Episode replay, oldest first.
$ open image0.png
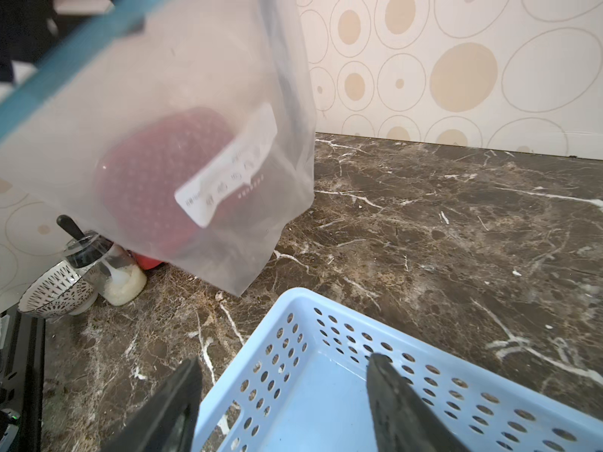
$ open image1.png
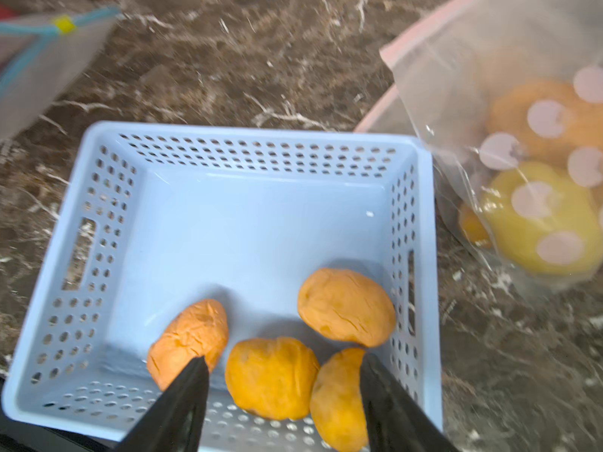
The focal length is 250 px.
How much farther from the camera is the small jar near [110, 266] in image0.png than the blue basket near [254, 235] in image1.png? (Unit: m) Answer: 0.080 m.
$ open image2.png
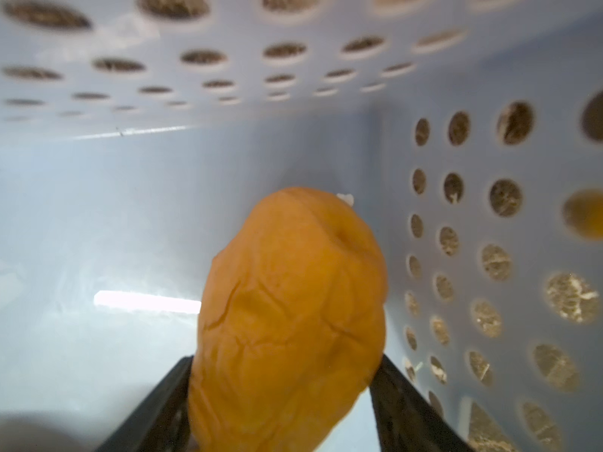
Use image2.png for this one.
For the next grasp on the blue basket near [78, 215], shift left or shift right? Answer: Left.
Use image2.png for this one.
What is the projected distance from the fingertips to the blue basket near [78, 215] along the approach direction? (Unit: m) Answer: Around 0.026 m.
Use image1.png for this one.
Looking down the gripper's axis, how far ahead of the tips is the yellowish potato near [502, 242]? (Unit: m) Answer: Around 0.112 m.
